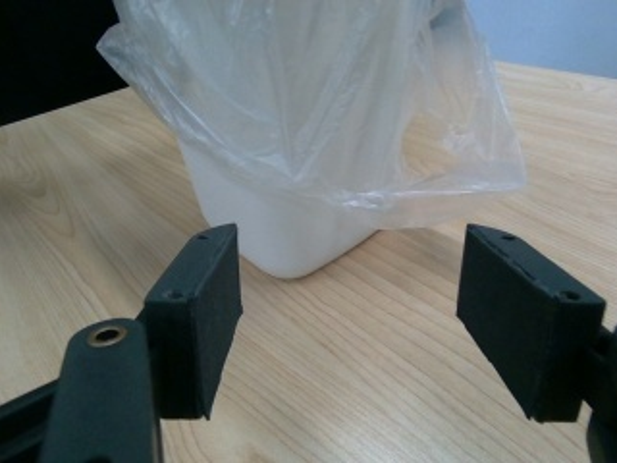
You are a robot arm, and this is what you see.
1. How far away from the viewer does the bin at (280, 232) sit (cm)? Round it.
About 21 cm.
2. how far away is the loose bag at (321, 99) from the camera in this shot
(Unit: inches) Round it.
About 7 in.
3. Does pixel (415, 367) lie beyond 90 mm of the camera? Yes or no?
Yes.
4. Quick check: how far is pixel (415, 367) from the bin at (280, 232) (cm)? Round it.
About 9 cm.
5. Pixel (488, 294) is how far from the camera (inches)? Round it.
About 3 in.
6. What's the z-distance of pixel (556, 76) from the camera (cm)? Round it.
About 45 cm.
